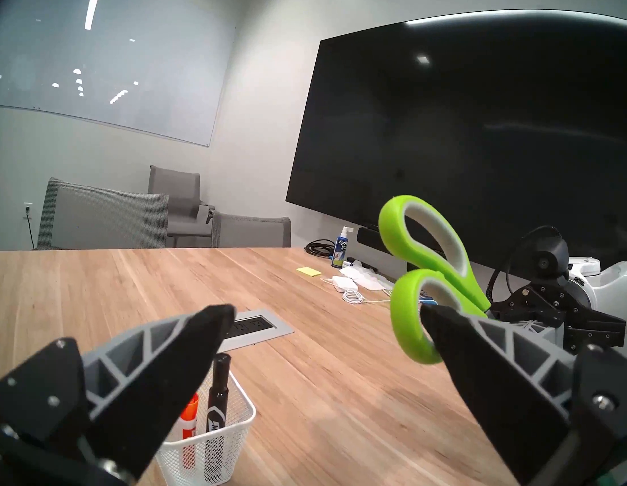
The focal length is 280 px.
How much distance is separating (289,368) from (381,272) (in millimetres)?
921

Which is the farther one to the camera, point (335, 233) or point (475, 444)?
point (335, 233)

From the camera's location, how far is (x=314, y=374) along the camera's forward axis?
49.7 cm

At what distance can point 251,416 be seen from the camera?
255 mm

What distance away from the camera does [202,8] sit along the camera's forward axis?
2.156 m

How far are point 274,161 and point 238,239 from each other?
0.866m

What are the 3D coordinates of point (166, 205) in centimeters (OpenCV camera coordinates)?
(-57.7, -14.4, 106.9)

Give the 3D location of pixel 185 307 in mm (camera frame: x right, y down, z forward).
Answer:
(-293, 147, 627)

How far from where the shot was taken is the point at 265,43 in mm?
2069

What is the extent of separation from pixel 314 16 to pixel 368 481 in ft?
7.553

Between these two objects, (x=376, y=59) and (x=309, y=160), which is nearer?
(x=376, y=59)

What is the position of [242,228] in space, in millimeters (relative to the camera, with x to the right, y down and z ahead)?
(-323, -67, 1266)

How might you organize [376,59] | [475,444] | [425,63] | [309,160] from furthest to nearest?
1. [309,160]
2. [376,59]
3. [425,63]
4. [475,444]

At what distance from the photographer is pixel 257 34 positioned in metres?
2.160

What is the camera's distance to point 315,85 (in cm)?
147.6

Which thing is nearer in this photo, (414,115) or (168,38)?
(414,115)

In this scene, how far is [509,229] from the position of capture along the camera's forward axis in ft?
2.781

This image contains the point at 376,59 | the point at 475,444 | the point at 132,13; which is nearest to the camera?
the point at 475,444

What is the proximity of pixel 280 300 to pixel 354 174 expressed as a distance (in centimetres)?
76.5

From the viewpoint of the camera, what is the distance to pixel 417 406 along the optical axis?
45.9 centimetres

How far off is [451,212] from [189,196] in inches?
88.39

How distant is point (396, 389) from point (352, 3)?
6.551ft

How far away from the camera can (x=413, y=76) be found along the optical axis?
1.085m
